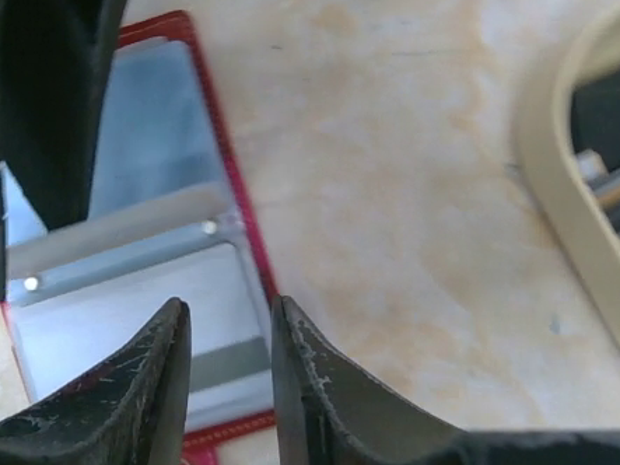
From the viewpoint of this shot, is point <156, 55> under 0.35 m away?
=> Yes.
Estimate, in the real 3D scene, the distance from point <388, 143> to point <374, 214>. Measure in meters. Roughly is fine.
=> 0.03
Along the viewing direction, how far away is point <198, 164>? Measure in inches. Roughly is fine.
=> 9
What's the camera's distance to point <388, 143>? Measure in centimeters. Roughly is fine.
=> 23
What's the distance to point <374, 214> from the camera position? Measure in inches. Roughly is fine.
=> 9
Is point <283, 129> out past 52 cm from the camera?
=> No.
